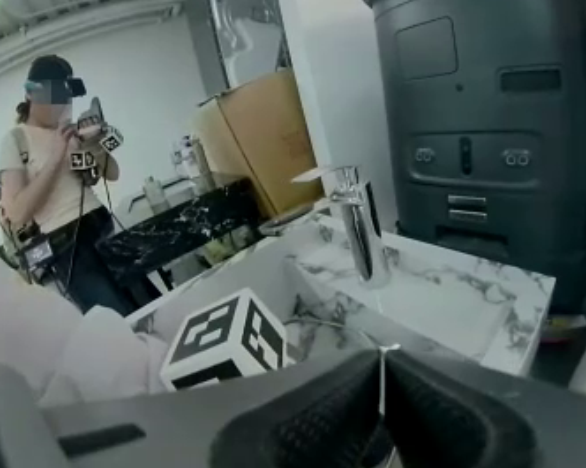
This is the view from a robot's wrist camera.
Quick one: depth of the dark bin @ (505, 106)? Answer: 37.1 cm
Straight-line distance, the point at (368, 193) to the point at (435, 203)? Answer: 42.5 cm
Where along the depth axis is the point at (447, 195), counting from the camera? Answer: 57.9 cm
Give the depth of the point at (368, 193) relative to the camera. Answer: 30.7 cm
